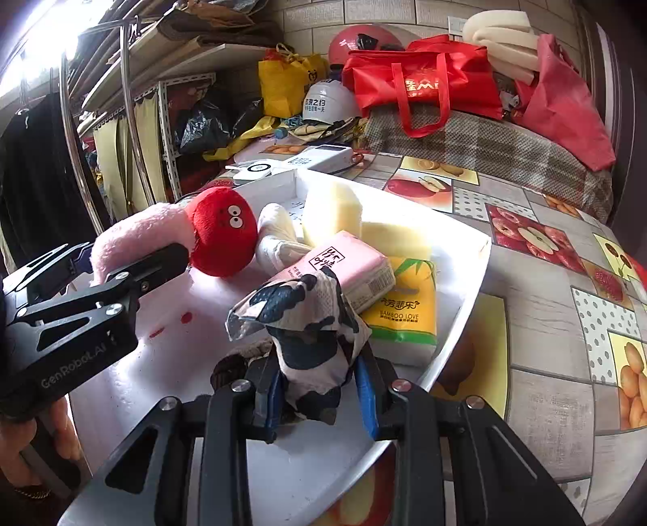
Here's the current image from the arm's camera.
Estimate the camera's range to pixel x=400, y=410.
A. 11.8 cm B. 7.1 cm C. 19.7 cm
B.

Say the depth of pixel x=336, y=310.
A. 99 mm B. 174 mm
A.

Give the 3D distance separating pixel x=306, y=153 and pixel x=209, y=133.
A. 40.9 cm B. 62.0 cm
B.

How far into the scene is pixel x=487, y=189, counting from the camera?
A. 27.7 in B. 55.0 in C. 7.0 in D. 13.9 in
D.

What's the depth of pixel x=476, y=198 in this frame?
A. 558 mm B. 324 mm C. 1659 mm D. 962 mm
B.

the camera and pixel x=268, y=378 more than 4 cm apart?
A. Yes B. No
A.

